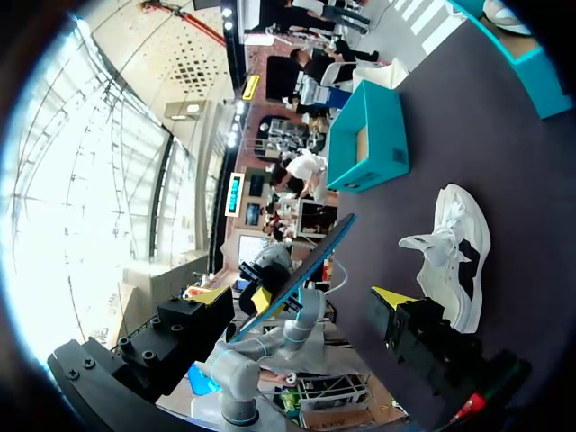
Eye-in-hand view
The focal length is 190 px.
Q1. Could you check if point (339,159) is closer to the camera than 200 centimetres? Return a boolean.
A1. True

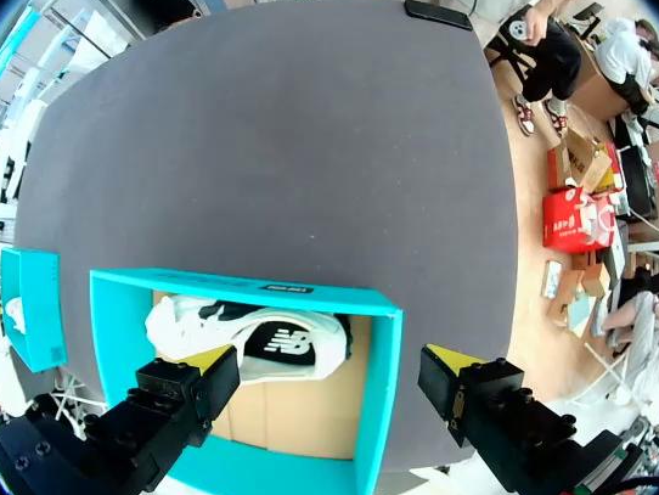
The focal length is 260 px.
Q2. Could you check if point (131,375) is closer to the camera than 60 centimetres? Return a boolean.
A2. True

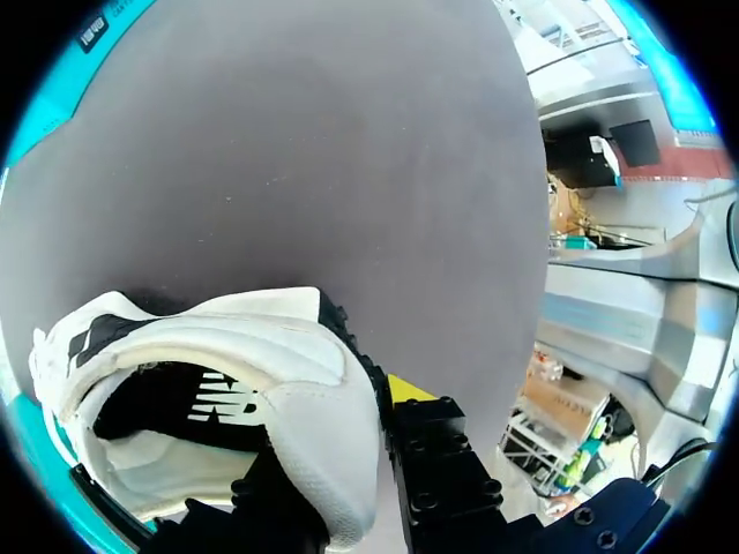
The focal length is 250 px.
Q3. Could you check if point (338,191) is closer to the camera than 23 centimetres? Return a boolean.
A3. True

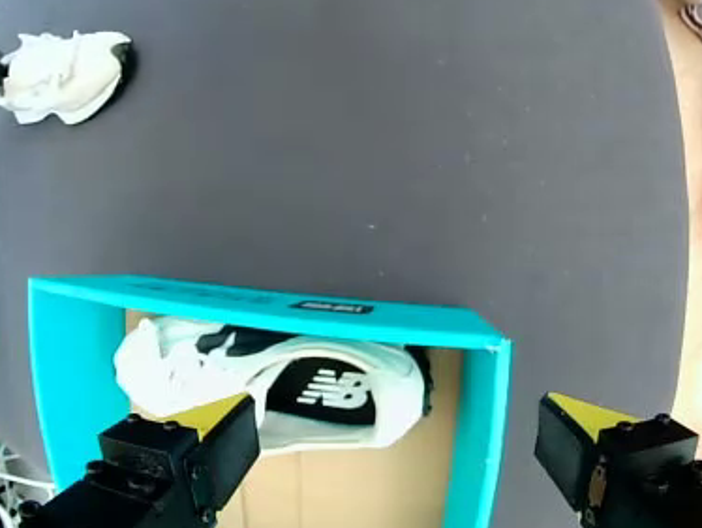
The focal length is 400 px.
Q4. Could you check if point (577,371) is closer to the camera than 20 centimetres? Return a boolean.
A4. False

